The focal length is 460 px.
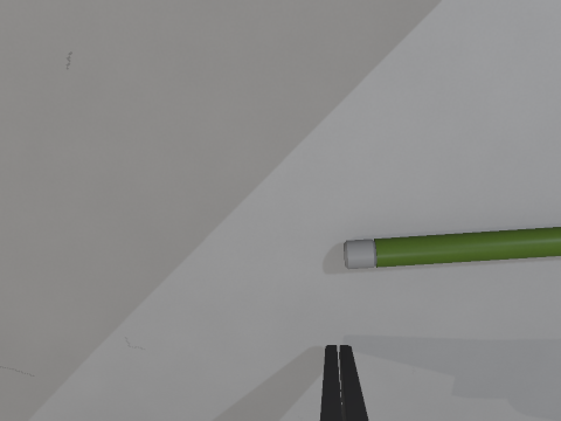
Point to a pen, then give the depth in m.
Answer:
[491,246], 0.146 m

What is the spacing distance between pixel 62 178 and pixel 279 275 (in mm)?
81

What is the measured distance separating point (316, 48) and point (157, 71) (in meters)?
0.049

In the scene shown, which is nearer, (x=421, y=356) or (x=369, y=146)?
(x=369, y=146)

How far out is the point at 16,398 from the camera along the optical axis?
0.197m

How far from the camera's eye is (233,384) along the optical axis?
0.612 feet

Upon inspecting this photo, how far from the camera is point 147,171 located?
6.11 inches

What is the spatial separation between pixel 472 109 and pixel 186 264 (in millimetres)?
110

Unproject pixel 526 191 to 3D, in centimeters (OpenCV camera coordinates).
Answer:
(8.2, -0.6, 14.8)

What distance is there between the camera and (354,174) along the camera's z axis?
15.0cm

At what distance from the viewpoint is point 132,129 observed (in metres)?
0.150

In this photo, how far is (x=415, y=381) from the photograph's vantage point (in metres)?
0.180

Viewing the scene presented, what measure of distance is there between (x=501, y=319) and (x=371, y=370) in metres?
0.054

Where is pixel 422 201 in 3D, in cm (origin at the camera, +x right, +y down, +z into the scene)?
(4.8, -0.3, 15.2)

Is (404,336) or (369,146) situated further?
(404,336)

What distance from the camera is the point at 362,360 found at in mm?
178

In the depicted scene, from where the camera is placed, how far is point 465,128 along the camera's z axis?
0.464ft
